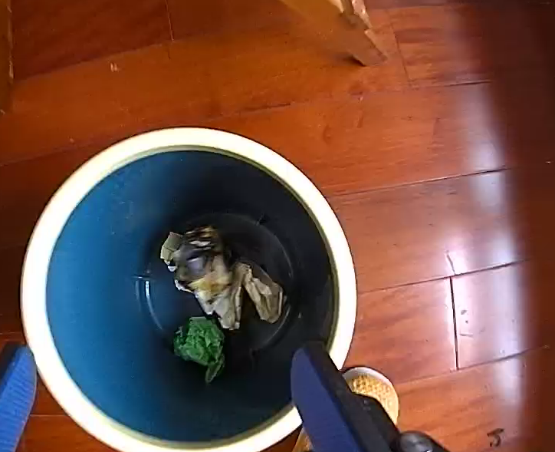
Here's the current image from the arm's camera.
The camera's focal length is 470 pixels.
point (213, 5) distance from viewpoint: 58cm.
point (185, 413) distance from viewpoint: 38cm.
point (116, 397) distance from viewpoint: 36cm.
point (282, 308) distance from viewpoint: 52cm.
